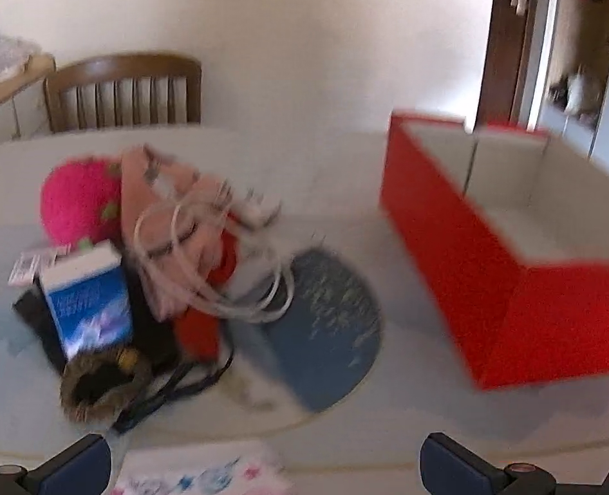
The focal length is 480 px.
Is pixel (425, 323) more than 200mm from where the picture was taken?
Yes
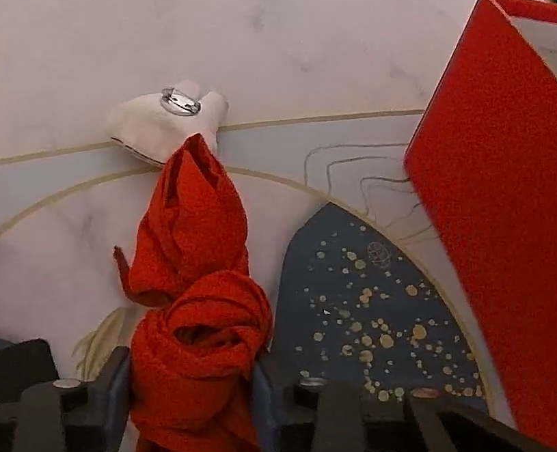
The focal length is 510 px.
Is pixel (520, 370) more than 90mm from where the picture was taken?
Yes
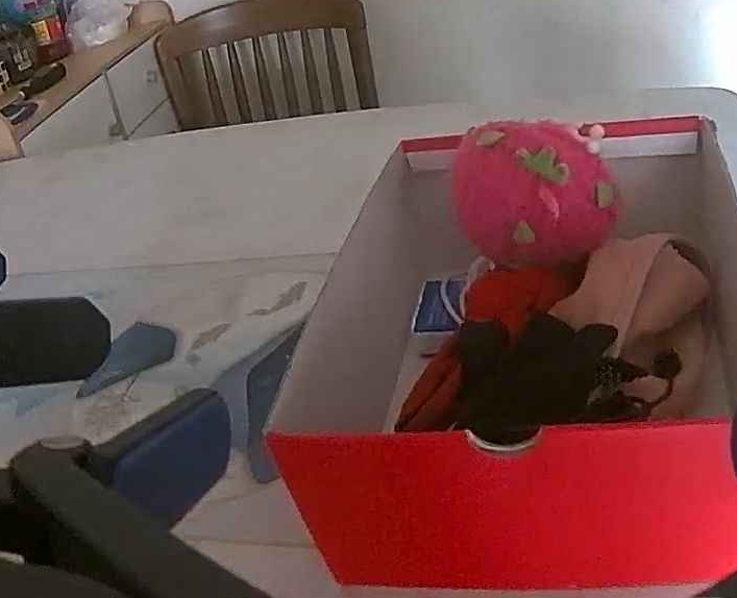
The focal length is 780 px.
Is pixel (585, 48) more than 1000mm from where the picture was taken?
Yes
